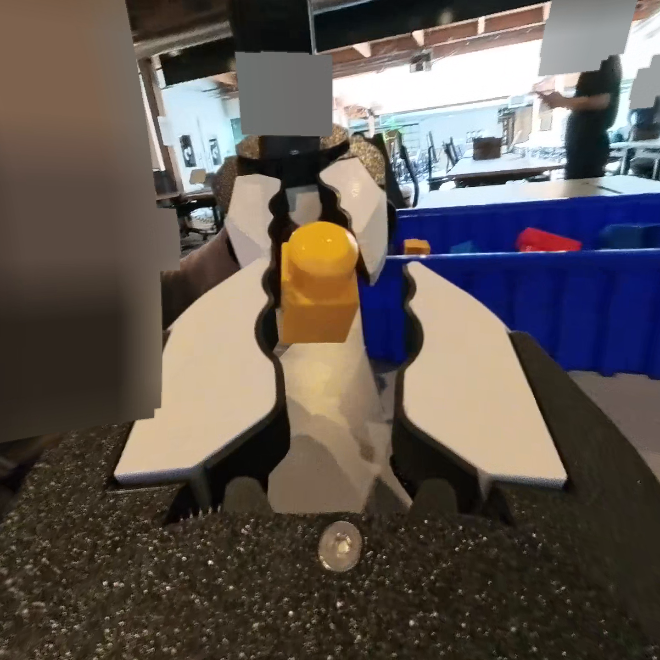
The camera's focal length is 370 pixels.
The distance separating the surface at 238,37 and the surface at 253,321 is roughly 18 cm.
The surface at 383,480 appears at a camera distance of 23 cm.
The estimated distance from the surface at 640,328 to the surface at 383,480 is 22 cm.
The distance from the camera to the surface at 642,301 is 25 cm.
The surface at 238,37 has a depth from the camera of 18 cm.
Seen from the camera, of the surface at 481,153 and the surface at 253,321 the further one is the surface at 481,153.
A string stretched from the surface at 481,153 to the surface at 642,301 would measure 490 cm.
